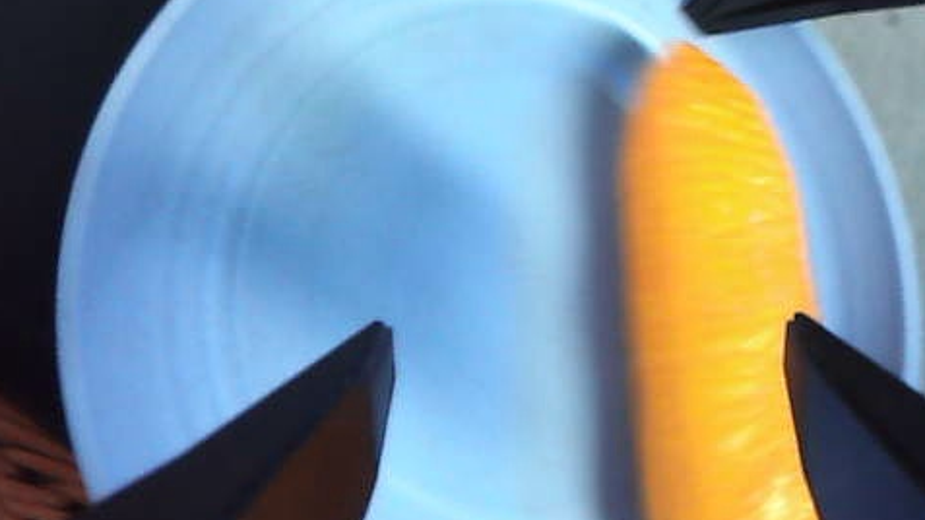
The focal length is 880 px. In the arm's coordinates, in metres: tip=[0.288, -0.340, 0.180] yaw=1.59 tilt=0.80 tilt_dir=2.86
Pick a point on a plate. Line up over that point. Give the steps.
Plate: pixel (359, 129)
Going straight down, the gripper lands at: (464, 421)
Error right in the image ≈ -0.034 m
Error up in the image ≈ 0.075 m
Image right, in the arm's axes = (cos(yaw), sin(yaw)) = (cos(1.59), sin(1.59)) = (-0.019, 1.000)
Image up, in the arm's axes = (-sin(yaw), cos(yaw)) = (-1.000, -0.019)
Move = error right * image right + error up * image up = -0.034 * (-0.019, 1.000) + 0.075 * (-1.000, -0.019) = (-0.074, -0.035) m
Target = tip + move = (0.288, -0.340) + (-0.074, -0.035) = (0.214, -0.375) m
Distance to move = sqrt((-0.074)^2 + (-0.035)^2) = 0.082 m
Already lined up (within 0.02 m)? 0.082 >= 0.02, so no
